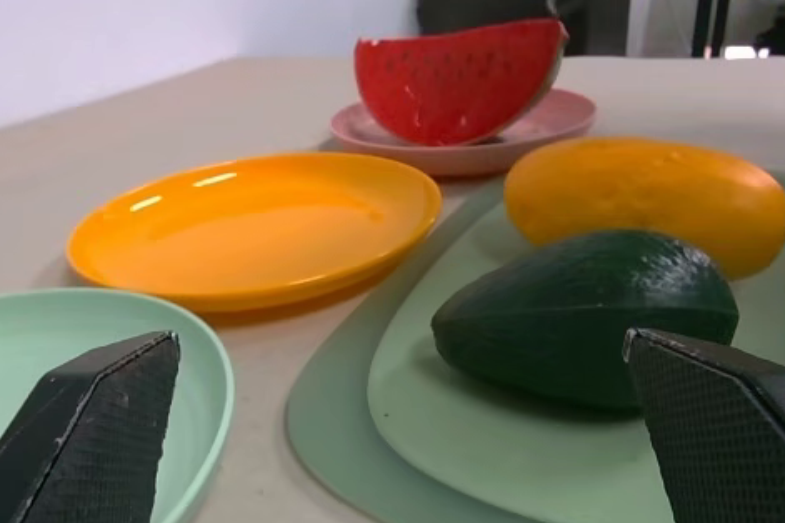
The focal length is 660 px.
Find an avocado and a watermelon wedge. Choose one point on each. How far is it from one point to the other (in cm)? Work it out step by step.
Avocado: at (537, 327), depth ≈ 19.4 cm
Watermelon wedge: at (452, 89), depth ≈ 45.9 cm
Difference in the image plane ≈ 15.6 cm
Depth difference = 45.9 - 19.4 = 26.5 cm
Straight-line distance = sqrt(difference in the image plane^2 + depth difference^2) = sqrt(15.6^2 + 26.5^2) = 30.8 cm
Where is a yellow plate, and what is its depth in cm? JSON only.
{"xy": [255, 234], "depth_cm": 36.6}
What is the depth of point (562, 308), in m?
0.19
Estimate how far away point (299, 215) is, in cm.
38.4
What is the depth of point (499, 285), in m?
0.21
